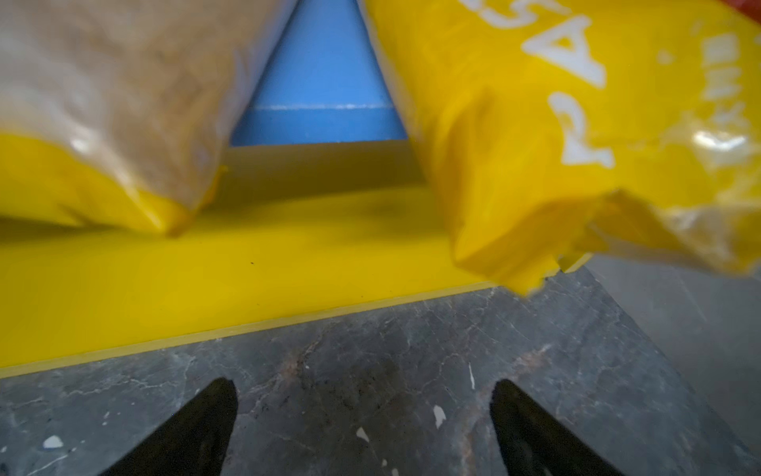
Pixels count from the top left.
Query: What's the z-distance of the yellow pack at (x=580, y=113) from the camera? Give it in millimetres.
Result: Roughly 45 millimeters
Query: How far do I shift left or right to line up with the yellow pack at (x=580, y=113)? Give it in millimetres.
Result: Right by 38 millimeters
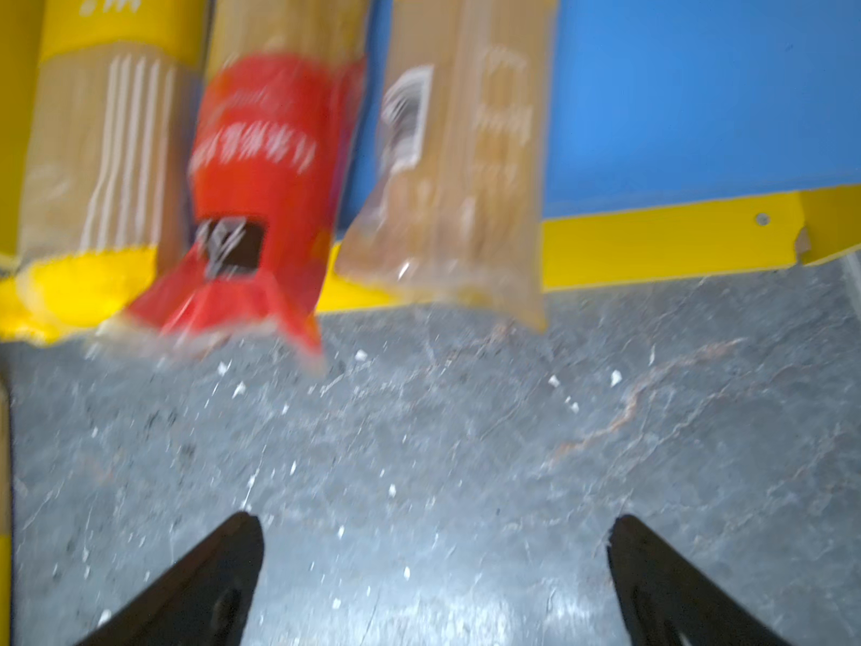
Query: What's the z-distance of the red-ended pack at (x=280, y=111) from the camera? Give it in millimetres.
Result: Roughly 133 millimeters
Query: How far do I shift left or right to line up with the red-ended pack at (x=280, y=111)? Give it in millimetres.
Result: Left by 55 millimeters
